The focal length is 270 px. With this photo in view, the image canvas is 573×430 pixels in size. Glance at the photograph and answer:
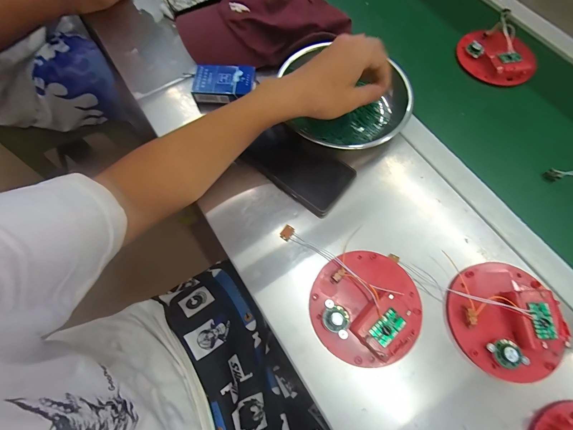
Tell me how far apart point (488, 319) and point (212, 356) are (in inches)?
13.77

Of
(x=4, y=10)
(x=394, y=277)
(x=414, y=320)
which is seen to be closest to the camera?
(x=414, y=320)

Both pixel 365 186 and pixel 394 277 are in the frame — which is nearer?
pixel 394 277

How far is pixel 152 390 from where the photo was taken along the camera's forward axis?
1.053ft

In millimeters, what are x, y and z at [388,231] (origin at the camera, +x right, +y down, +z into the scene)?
(131, 21, 351)

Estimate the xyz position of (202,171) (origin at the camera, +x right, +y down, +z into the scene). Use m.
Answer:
(-0.106, -0.054, 0.343)

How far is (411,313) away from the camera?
290mm

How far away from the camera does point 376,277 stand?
31.8cm

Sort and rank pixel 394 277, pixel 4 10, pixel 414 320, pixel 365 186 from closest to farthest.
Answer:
pixel 414 320 < pixel 394 277 < pixel 365 186 < pixel 4 10

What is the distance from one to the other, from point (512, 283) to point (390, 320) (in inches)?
6.37

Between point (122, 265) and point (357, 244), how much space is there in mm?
353

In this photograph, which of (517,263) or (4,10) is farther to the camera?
(4,10)

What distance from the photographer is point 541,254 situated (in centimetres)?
33.6

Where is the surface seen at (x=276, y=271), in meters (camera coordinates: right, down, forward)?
(-0.012, 0.068, 0.329)

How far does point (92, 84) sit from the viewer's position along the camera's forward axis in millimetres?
684

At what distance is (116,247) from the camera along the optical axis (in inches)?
11.85

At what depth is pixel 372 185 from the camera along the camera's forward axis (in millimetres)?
364

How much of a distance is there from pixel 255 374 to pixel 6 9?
0.713 meters

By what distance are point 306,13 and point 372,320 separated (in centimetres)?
44.6

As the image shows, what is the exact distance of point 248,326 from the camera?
42.7cm

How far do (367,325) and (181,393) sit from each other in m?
0.257

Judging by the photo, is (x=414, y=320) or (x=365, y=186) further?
(x=365, y=186)

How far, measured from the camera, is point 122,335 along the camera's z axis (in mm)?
383
